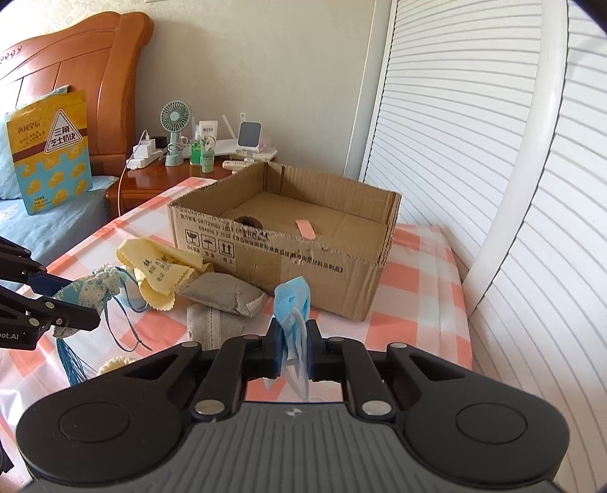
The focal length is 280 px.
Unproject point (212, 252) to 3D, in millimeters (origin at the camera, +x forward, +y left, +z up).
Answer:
(320, 94, 9)

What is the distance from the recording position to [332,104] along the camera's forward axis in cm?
92.7

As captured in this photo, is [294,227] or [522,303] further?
[294,227]

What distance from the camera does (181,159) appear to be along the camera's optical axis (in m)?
0.833

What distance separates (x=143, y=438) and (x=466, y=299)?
45.1 cm

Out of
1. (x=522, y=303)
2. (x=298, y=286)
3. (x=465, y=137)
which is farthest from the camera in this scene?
(x=465, y=137)

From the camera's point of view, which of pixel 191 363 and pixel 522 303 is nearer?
pixel 191 363

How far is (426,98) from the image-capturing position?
22.12 inches

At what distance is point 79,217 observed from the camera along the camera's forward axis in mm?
579

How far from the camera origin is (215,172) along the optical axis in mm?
793

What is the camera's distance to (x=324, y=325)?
0.959ft

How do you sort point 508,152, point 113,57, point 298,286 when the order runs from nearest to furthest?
point 298,286
point 508,152
point 113,57

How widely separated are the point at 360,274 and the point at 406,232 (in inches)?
10.63

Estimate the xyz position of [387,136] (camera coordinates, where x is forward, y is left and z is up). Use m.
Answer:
(0.820, -0.302, 0.401)

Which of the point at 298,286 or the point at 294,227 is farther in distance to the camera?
the point at 294,227

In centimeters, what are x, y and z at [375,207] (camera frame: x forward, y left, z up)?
(47.1, -14.2, 9.1)

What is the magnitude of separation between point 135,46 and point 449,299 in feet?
3.610

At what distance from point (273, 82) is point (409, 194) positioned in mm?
630

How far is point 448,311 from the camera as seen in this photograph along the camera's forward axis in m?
0.324

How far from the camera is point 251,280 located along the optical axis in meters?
0.319

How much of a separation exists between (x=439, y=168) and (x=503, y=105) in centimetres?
22.7

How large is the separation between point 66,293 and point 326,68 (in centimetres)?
103.2

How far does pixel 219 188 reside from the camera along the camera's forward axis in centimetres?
40.0
